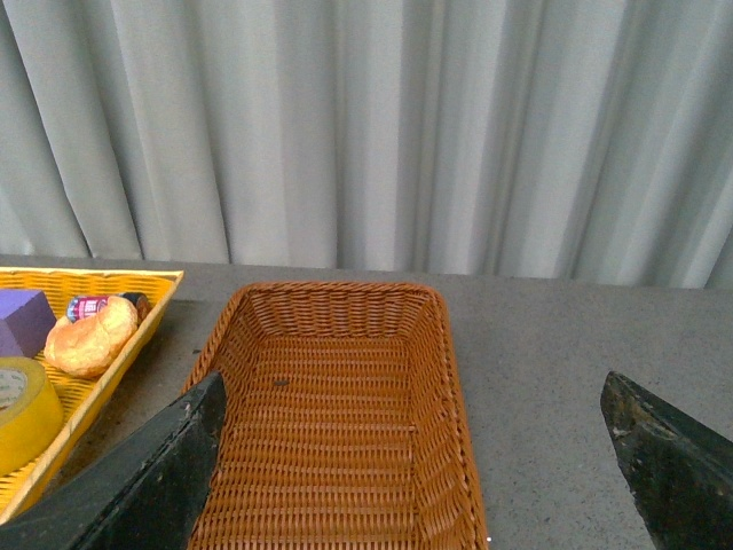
**how far up or down should you move the gripper, in its own frame, to line up on the tape at (31, 413)?**
down by 225 millimetres

**From the tips of the fingers, how far is it to the brown basket at (345, 452)?**
325 millimetres

**Determine if the end effector, advanced 99 millimetres along its pointing direction, would still be short of the tape at (31, 413). (yes/no)**
yes

**The tape at (31, 413) sideways from the fingers: how far?**
left by 299 millimetres

